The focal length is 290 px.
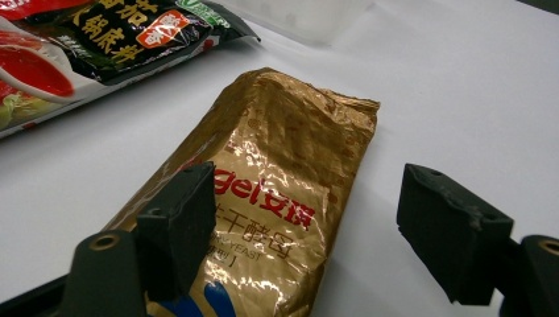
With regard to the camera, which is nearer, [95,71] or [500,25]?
[95,71]

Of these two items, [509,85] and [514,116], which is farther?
[509,85]

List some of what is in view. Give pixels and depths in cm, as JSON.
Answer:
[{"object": "packet", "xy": [284, 198], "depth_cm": 11.9}]

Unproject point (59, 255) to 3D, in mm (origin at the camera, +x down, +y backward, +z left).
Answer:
(40, -120, 92)

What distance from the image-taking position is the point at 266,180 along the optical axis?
12.2cm

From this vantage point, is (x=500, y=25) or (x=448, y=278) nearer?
(x=448, y=278)

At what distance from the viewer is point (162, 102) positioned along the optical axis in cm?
18.2

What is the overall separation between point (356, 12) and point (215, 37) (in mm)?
152

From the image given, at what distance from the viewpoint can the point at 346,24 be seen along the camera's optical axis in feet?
0.859

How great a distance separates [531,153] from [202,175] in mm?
209

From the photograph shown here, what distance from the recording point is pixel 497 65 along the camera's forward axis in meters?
0.243

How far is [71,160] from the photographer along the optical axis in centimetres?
15.0

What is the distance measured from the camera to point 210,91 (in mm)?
191

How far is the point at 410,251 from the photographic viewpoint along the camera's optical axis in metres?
0.134

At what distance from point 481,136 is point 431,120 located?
3.3 centimetres

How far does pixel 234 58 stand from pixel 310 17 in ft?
0.305

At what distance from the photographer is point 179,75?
199 millimetres

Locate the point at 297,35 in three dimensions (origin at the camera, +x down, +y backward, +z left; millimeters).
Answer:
(-103, -236, -15)
